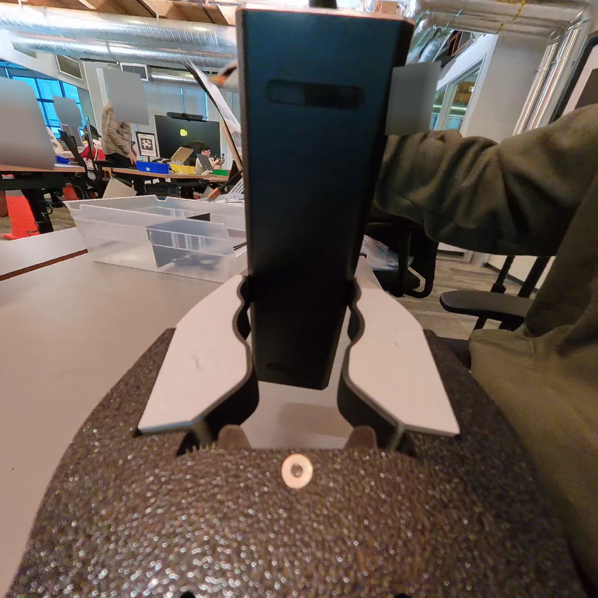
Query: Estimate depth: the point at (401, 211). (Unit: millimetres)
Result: 414 mm
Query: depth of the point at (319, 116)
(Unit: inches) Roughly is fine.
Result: 3 in
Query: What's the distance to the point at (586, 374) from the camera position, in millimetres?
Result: 228 mm
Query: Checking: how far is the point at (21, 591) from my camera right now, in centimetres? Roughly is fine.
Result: 4 cm
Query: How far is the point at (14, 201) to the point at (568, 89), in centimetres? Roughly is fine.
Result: 391 cm
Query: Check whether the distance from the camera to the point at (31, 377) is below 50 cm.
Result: yep
